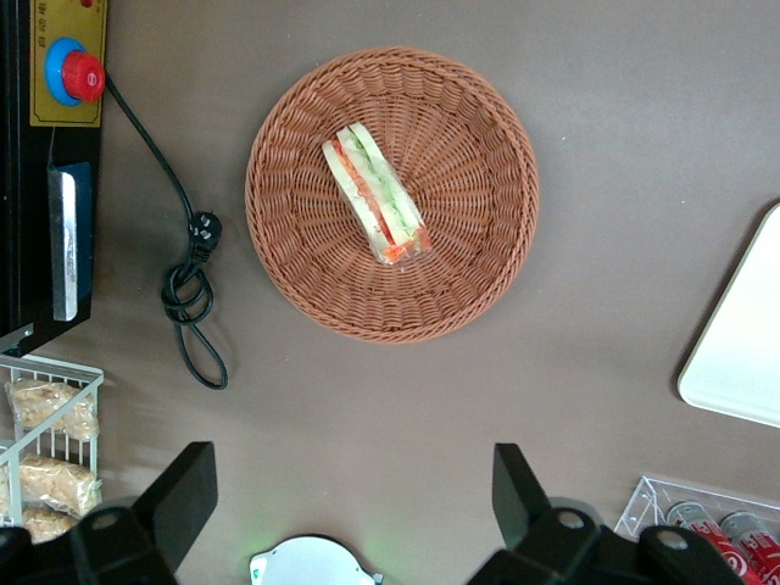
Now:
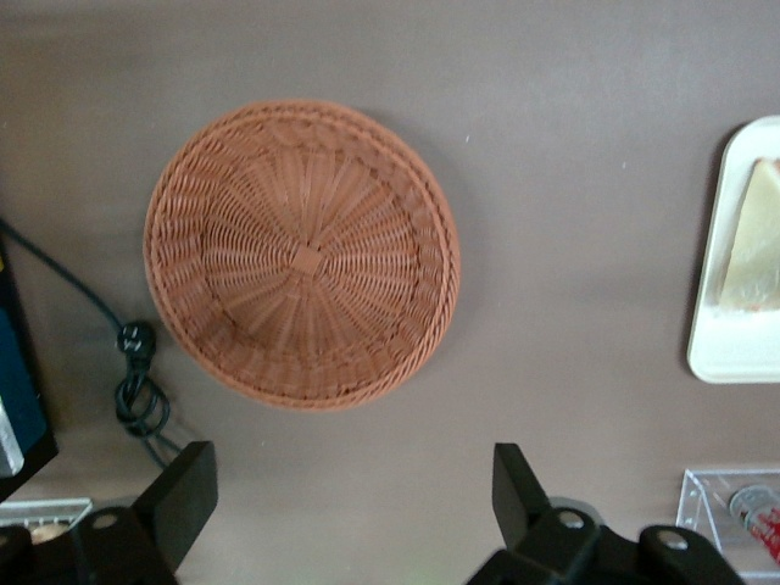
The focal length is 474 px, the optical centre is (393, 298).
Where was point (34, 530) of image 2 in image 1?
[43, 384]
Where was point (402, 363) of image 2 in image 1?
[450, 317]
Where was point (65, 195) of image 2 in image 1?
[181, 75]
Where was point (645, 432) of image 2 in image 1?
[622, 434]
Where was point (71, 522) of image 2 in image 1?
[80, 386]
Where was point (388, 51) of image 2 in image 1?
[523, 40]
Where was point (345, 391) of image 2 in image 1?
[390, 329]
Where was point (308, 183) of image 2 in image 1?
[416, 134]
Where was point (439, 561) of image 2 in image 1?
[409, 506]
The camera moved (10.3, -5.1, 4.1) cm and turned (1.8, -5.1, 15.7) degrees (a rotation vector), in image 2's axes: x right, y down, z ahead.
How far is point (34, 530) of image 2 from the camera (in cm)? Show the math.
In image 1: (43, 384)
Lens distortion: small
Corrected for the turn = (43, 384) rotated by (-1.8, 5.1, -15.7) degrees = (137, 476)
Parallax in x = 137 - 34 = 103 px
Pixels from centre = 137 - 393 = -256 px
Depth = (focal length * move right - pixels from centre * move ahead) / parallax = (474 * 10.3 - (-256) * 4.1) / 103 = (4882.2 - (-1049.6)) / 103 = 5931.8 / 103 = 57.6 cm
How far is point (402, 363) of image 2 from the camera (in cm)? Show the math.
In image 1: (450, 317)
Lens distortion: small
Corrected for the turn = (450, 317) rotated by (-1.8, 5.1, -15.7) degrees = (498, 310)
Parallax in x = 498 - 402 = 96 px
Pixels from centre = 498 - 393 = 105 px
Depth = (focal length * move right - pixels from centre * move ahead) / parallax = (474 * 10.3 - 105 * 4.1) / 96 = (4882.2 - 430.5) / 96 = 4451.7 / 96 = 46.4 cm
